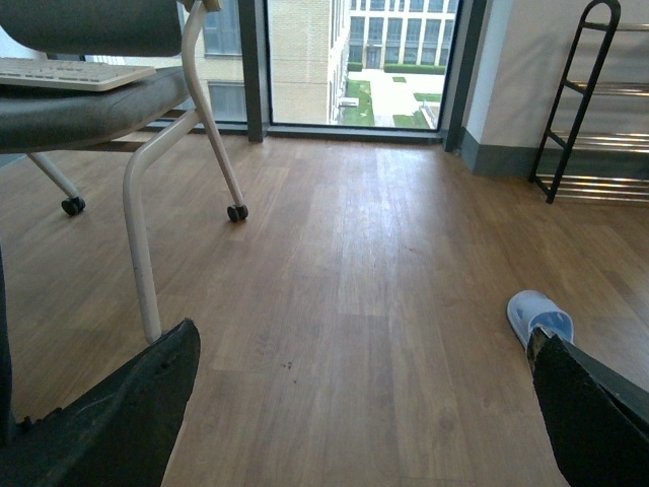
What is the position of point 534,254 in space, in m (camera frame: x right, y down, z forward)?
(0.545, 0.013, 1.040)

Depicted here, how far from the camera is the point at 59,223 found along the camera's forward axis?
44.91 inches

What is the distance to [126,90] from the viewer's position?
0.62 metres

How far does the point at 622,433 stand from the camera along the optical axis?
0.07 m

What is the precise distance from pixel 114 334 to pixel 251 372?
0.952 ft

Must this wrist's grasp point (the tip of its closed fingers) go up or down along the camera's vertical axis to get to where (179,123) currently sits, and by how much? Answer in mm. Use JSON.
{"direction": "up", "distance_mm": 253}

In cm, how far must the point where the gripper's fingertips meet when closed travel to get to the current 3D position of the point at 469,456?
59.1

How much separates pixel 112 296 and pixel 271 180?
2.358 feet

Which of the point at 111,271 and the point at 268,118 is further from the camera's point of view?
the point at 268,118

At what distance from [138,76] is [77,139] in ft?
0.58

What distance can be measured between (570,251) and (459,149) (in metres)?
0.82

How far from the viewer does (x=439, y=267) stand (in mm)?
982

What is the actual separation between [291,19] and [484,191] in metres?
1.13

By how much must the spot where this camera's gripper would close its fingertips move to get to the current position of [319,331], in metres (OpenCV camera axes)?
(-0.017, 0.138, 0.685)

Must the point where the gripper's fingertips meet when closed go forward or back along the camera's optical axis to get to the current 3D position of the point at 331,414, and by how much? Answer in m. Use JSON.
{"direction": "forward", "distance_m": 0.536}

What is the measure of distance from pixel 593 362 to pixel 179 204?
1.29 metres

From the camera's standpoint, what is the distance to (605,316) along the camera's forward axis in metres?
0.83

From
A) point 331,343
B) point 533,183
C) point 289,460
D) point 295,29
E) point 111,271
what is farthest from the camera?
point 295,29

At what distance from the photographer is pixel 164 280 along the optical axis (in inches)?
36.10

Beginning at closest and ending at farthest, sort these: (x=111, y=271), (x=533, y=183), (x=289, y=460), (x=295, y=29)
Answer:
1. (x=289, y=460)
2. (x=111, y=271)
3. (x=533, y=183)
4. (x=295, y=29)

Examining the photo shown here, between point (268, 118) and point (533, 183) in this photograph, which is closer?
point (533, 183)

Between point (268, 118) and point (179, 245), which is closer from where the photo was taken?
point (179, 245)

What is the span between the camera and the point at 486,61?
148.0cm

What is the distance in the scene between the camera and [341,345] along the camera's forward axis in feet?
2.48

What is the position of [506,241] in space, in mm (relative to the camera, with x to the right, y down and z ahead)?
(496, -19, 1096)

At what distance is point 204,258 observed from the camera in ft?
3.28

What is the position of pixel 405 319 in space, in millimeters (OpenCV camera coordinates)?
(165, 142, 821)
